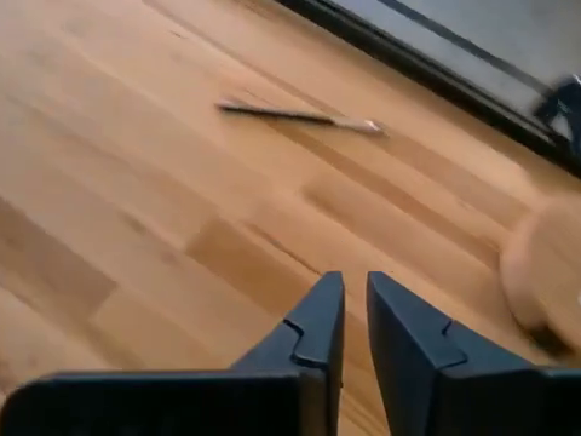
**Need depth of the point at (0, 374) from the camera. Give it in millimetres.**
257 millimetres

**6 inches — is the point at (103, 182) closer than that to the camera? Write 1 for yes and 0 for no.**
0

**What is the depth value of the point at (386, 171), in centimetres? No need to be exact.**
35 centimetres

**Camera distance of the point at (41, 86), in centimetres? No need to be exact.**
35 centimetres

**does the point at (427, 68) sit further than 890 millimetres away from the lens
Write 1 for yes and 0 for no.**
0

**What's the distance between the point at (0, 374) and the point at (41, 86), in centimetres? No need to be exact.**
23 centimetres

